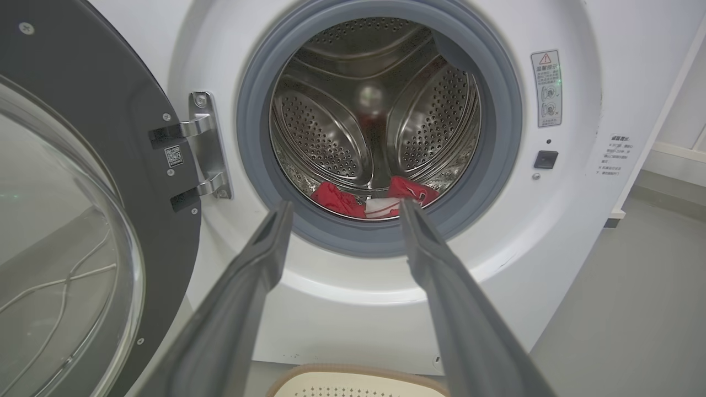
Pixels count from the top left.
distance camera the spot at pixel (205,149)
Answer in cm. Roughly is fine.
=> 35cm
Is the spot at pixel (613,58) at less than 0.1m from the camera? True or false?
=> false
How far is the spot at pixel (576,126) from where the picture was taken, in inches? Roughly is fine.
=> 12in
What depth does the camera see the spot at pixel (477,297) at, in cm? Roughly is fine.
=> 7cm
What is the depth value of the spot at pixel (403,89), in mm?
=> 672mm
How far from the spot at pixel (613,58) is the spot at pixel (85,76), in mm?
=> 475mm
